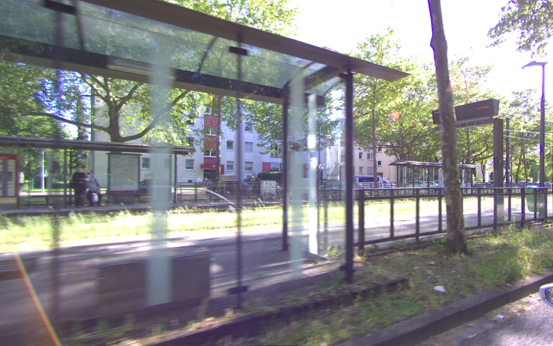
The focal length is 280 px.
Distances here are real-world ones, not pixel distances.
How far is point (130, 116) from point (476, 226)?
28453 mm

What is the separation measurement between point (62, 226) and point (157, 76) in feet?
22.0

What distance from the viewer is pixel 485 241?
5253 millimetres

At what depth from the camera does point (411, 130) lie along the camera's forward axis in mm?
34841

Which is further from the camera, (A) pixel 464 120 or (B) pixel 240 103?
(A) pixel 464 120

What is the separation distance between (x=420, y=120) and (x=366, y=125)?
7.37 metres

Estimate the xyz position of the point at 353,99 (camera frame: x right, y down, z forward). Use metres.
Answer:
(0.84, -0.81, 3.17)

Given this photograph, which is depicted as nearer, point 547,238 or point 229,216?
point 547,238

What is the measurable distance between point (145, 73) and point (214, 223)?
648 centimetres

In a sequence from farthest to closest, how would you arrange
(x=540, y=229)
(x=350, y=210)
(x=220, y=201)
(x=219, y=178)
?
(x=219, y=178) > (x=220, y=201) > (x=540, y=229) > (x=350, y=210)

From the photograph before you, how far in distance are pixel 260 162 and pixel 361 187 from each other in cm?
3824

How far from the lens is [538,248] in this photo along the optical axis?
4987mm

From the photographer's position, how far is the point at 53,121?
1.87m

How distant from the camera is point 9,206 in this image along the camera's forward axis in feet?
33.7

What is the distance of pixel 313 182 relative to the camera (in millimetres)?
3775

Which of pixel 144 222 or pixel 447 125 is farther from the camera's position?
pixel 144 222

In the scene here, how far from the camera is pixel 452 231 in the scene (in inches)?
184

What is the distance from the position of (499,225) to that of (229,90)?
7.17m

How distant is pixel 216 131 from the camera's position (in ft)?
48.1

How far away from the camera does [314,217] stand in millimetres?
3869

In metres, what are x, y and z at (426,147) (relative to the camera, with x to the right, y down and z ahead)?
(25.41, -4.51, 48.84)

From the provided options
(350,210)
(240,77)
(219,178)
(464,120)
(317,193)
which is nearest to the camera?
(240,77)

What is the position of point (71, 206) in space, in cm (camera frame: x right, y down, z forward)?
(-727, 106, 997)
